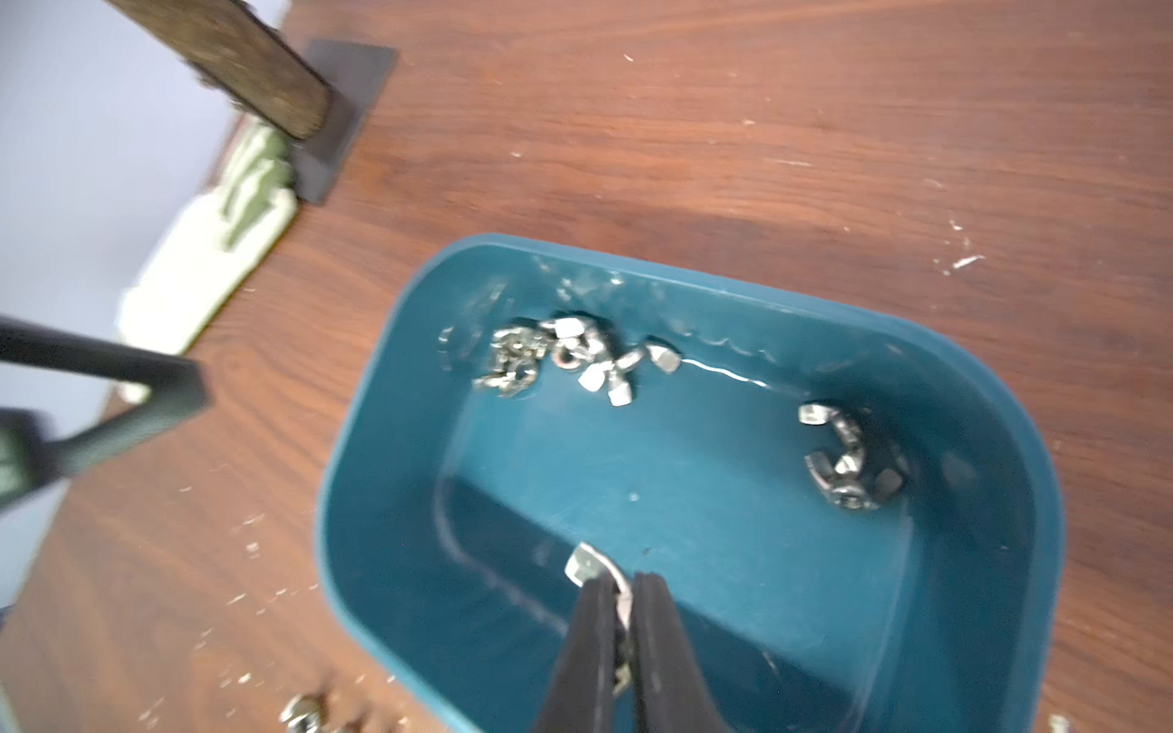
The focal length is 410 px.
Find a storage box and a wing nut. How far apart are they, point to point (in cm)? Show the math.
Storage box: at (380, 407), depth: about 20.1 cm
Wing nut: at (588, 563), depth: about 18.3 cm
Offset across the image: about 12.1 cm
Depth offset = 20.1 - 18.3 = 1.8 cm
Distance = sqrt(offset across the image^2 + depth offset^2) = sqrt(12.1^2 + 1.8^2) = 12.2 cm
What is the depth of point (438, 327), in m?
0.215
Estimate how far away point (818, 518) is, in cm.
17.0
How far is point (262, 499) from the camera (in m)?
0.302
